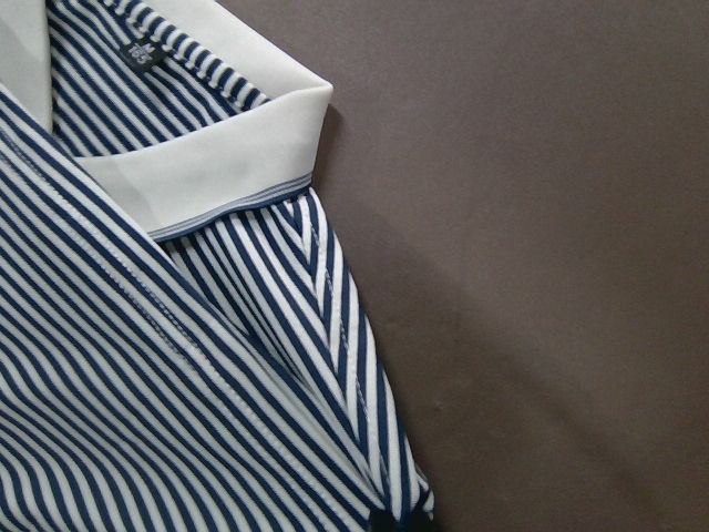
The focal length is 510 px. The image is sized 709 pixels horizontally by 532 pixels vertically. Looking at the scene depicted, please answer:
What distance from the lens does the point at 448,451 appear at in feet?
0.64

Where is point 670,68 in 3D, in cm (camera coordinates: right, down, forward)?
(12.5, -7.8, 20.2)

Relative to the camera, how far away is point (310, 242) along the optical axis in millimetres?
205

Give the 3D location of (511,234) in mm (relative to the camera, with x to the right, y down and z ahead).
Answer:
(61, -12, 202)

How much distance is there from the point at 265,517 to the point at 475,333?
0.344 feet

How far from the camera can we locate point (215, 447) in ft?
0.64

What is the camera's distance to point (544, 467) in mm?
191

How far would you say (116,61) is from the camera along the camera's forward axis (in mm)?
225

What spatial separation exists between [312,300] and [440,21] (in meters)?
0.13

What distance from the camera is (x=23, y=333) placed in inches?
8.30

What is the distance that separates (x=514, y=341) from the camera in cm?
19.7

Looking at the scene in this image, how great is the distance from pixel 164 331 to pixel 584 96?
0.19 m

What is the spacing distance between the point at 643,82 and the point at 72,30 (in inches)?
9.65

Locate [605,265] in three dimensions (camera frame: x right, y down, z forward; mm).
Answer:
(96, 0, 197)

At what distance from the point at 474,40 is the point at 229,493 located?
0.672ft

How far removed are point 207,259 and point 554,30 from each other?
6.67 inches

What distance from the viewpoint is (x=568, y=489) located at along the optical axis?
0.19m

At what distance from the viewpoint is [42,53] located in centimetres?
22.7
